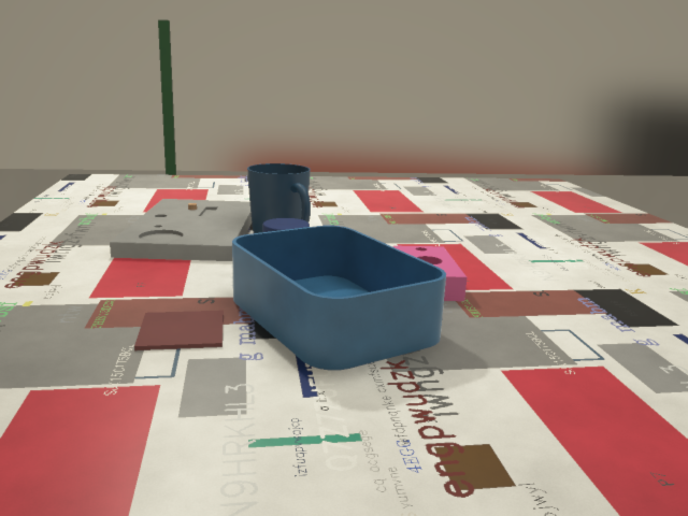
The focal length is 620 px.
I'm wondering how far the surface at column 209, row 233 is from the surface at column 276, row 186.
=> 9.2cm
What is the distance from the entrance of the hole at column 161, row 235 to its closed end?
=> 0.4cm
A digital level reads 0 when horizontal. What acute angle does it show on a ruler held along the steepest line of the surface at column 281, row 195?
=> 86°
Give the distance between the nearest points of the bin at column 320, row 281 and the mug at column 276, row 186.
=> 8.4cm
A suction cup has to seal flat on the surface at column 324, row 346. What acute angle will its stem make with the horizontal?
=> 0°
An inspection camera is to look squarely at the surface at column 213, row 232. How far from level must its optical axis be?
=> 90°
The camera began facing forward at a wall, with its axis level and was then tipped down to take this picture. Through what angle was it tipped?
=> 18°
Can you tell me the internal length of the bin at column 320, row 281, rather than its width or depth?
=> 16.7cm
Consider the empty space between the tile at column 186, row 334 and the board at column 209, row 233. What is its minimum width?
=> 14.1cm
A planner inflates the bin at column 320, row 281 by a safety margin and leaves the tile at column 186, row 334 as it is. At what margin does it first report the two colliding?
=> 1.8cm
